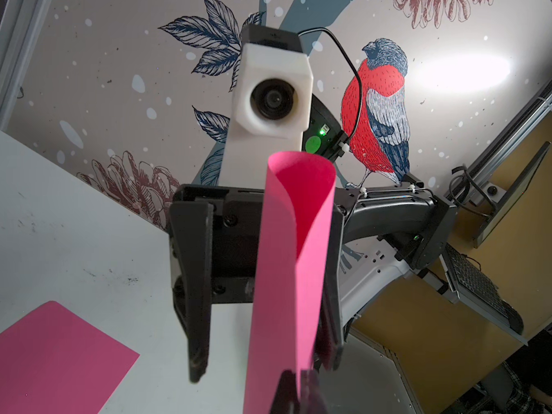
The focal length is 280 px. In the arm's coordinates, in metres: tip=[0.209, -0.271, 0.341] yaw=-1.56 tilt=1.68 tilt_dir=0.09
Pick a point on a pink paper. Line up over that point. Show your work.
Pink paper: at (36, 381)
Spot straight below the gripper: below the picture
Error right in the picture ≈ -0.145 m
Error up in the picture ≈ 0.171 m
Picture right, in the arm's axes = (cos(yaw), sin(yaw)) = (cos(-1.56), sin(-1.56)) = (0.011, -1.000)
Picture up, in the arm's axes = (-sin(yaw), cos(yaw)) = (1.000, 0.011)
Move = error right × picture right + error up × picture up = -0.145 × (0.011, -1.000) + 0.171 × (1.000, 0.011) = (0.169, 0.147) m
Goal = tip + move = (0.209, -0.271) + (0.169, 0.147) = (0.378, -0.124) m
Length of the move = √(0.169² + 0.147²) = 0.224 m
Lined up already (within 0.02 m)? 0.224 ≥ 0.02, so no
